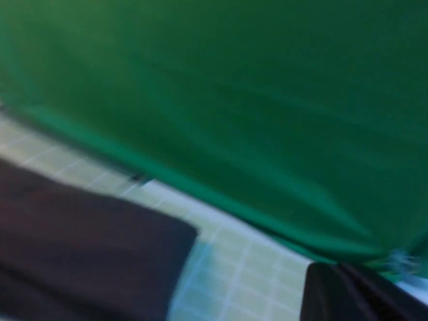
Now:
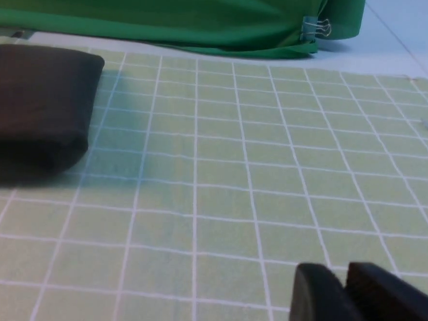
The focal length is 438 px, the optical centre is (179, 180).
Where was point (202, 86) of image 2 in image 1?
[279, 286]
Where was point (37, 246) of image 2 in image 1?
out of view
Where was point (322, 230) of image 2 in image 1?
out of view
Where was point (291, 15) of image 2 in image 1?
[382, 244]
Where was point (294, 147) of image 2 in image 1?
out of view
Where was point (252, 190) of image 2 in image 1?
out of view
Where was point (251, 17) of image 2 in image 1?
[343, 232]
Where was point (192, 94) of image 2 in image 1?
[268, 292]
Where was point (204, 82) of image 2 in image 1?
[282, 283]
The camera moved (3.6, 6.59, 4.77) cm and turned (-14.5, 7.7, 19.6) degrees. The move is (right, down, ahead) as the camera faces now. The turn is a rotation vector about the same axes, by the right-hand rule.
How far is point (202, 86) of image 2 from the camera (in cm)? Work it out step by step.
In image 1: (279, 286)
Lens distortion: small
Without the rotation = (279, 286) rotated by (14.5, -7.7, -19.6) degrees = (228, 146)
Disparity in y = 146 - 86 = 60 px
Pixels from centre = 146 - 180 = -34 px
Depth = (focal length * move down - pixels from centre * move ahead) / disparity = (438 * 6.59 - (-34) * 4.77) / 60 = (2886.42 - (-162.18)) / 60 = 3048.6 / 60 = 50.8 cm
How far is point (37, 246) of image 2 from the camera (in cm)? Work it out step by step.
In image 1: out of view, so can't triangulate
Depth: about 29.4 cm
